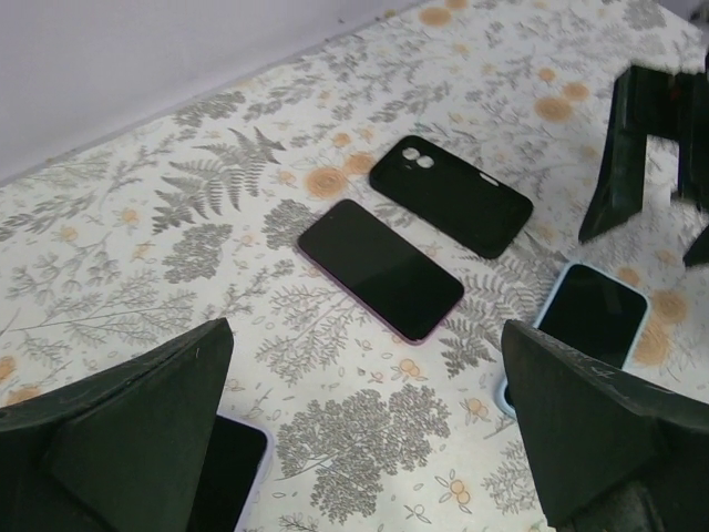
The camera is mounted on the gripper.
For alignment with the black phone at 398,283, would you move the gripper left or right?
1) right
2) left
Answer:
1
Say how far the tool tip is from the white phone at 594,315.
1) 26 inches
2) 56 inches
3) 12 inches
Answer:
3
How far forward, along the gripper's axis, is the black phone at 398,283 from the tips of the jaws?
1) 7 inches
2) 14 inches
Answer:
1
